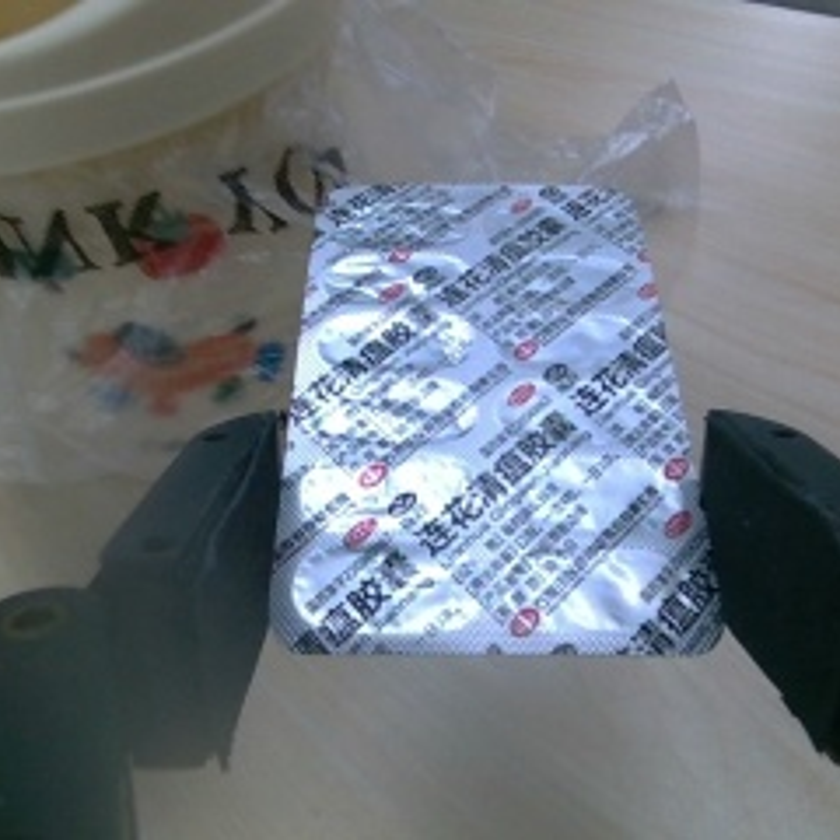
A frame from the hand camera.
Operator: gripper aperture needed for the shiny foil blister pack at [491, 526]? A rough figure will do. Reply in plain English.
Robot: I'd say 5 cm.
Operator: Distance of the shiny foil blister pack at [491, 526] from the lens? A rough figure will do. Reply in plain English.
Robot: Approximately 9 cm.
